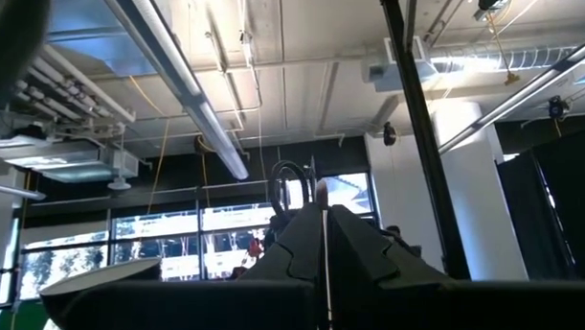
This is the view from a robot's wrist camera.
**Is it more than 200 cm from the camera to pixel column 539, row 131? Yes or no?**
yes

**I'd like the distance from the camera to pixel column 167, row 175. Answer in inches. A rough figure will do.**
170

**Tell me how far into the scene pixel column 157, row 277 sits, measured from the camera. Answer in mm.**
385

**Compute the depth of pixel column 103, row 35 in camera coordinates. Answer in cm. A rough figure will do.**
193

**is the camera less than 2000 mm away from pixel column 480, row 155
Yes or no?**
no

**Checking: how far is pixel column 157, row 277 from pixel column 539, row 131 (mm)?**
5471

